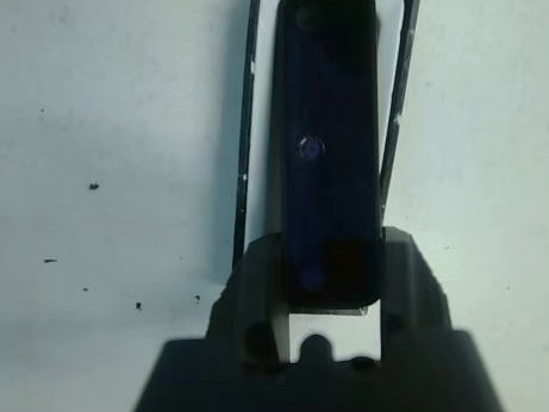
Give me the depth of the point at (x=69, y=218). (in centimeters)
13 cm.
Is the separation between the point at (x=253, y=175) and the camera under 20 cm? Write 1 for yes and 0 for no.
1
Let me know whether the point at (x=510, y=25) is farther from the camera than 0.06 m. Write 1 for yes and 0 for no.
1
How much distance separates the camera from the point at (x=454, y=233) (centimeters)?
15 cm.
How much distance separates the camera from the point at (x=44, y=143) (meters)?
0.13 m.
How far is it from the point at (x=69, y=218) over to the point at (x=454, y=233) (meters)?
0.15 m.
